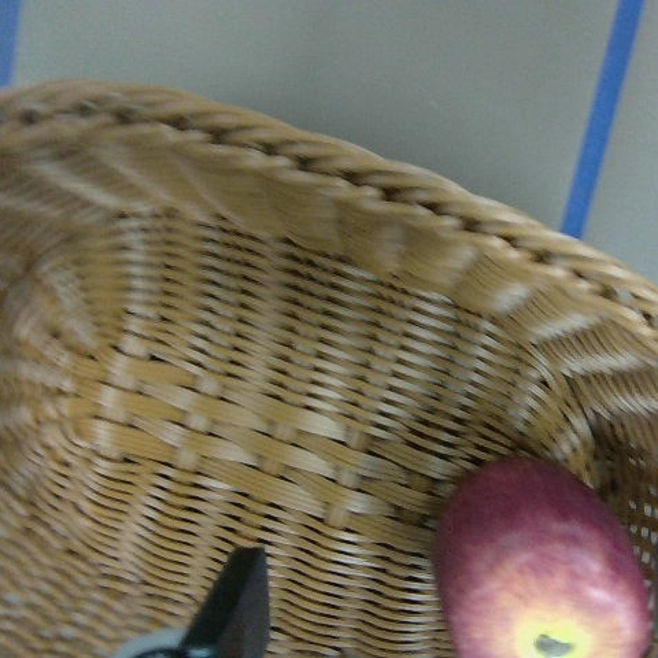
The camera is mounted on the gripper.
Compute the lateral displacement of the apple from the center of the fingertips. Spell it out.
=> Three centimetres right
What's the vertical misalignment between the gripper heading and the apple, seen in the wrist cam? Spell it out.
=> Three centimetres down
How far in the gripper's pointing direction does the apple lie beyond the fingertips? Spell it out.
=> Five centimetres
